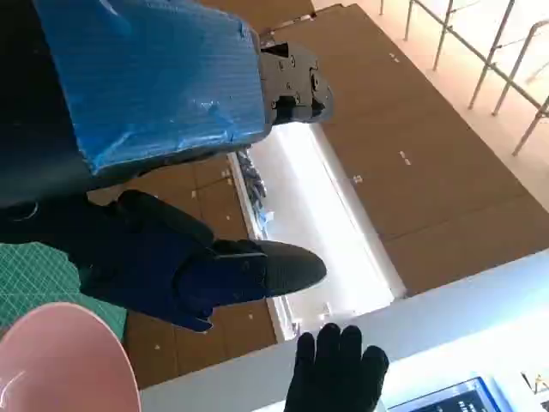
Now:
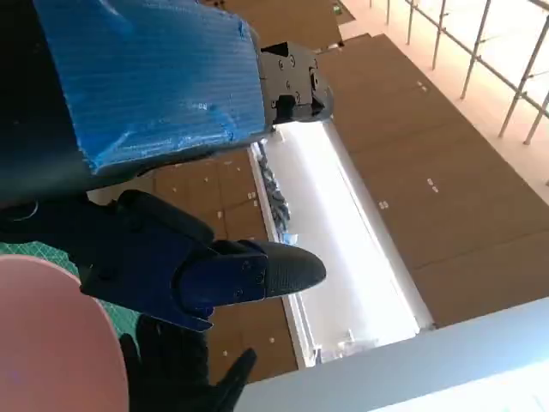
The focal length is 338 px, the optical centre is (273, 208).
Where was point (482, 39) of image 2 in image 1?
[453, 9]
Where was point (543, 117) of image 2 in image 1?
[510, 87]
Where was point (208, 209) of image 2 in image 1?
[182, 189]
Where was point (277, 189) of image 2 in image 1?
[252, 166]
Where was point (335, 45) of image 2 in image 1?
[308, 16]
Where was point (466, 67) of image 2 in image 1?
[437, 38]
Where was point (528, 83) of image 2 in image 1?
[497, 54]
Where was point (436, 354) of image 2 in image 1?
[406, 321]
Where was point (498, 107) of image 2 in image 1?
[468, 78]
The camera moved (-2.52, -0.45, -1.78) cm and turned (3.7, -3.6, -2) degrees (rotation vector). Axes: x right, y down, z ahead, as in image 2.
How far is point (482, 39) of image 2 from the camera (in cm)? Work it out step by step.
Match in image 1: (453, 9)
Lens distortion: small
With the camera's turn undone = (453, 9) rotated by (-3.7, 3.6, 2) degrees = (481, 37)
Disparity in y = 37 - 39 = -2 px, too small to triangulate
Depth by eye ≈ 303.9 cm
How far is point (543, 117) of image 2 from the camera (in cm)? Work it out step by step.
Match in image 1: (510, 87)
Lens distortion: small
With the camera's turn undone = (510, 87) rotated by (-3.7, 3.6, 2) degrees = (542, 115)
Disparity in y = 115 - 117 = -2 px, too small to triangulate
Depth by eye ≈ 267.2 cm
